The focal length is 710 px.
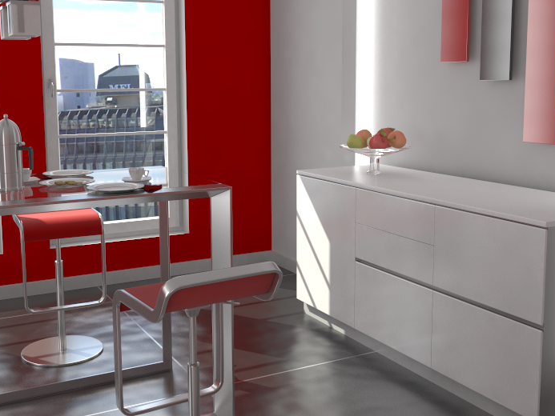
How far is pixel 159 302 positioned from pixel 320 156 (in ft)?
9.68

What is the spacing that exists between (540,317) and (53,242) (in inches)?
131

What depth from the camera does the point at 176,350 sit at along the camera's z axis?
3.77 m

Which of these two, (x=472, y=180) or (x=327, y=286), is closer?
(x=472, y=180)

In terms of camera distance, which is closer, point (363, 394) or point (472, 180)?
point (363, 394)

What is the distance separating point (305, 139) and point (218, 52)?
2.99 feet

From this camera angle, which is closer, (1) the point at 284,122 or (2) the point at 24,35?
(2) the point at 24,35

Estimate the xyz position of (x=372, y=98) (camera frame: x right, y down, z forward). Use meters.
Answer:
(0.62, -0.72, 4.62)

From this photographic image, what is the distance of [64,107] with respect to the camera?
4758 mm

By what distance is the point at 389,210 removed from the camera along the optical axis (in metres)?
3.46

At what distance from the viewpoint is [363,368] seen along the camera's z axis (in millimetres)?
3544

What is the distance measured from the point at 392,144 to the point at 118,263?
2.18 m

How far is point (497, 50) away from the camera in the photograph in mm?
3578

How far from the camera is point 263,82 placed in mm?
5321

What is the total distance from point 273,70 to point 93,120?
1.39 meters

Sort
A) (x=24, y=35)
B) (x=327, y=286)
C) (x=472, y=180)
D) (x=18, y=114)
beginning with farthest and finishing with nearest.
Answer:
(x=18, y=114)
(x=327, y=286)
(x=472, y=180)
(x=24, y=35)

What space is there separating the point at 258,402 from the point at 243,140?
8.37 feet

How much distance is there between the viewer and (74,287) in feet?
15.9

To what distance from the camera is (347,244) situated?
12.5ft

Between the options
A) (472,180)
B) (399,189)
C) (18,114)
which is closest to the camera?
(399,189)

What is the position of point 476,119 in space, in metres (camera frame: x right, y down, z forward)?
(1.07, -0.48, 3.83)

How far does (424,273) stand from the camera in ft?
10.8

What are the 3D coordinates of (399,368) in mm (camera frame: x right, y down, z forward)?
(596, 786, 3545)
